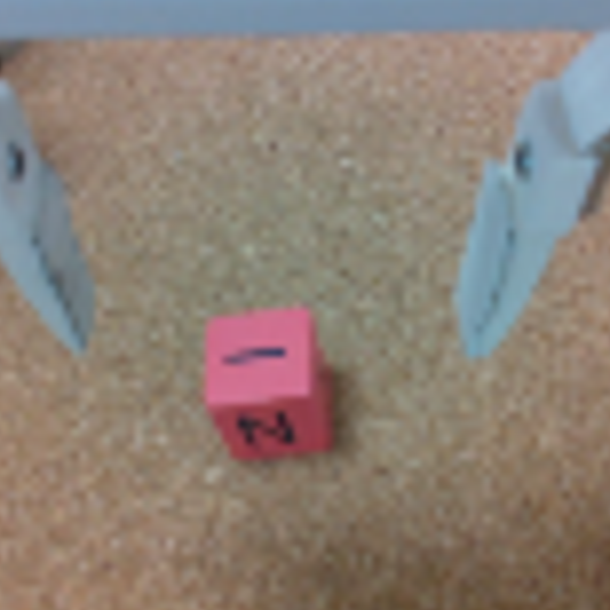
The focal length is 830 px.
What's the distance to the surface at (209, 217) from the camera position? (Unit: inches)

13.4 inches.

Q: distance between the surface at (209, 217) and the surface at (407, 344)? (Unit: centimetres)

10.2 centimetres.

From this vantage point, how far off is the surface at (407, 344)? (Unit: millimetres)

294 millimetres.

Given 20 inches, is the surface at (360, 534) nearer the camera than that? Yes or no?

Yes.

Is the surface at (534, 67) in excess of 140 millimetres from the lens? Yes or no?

Yes.

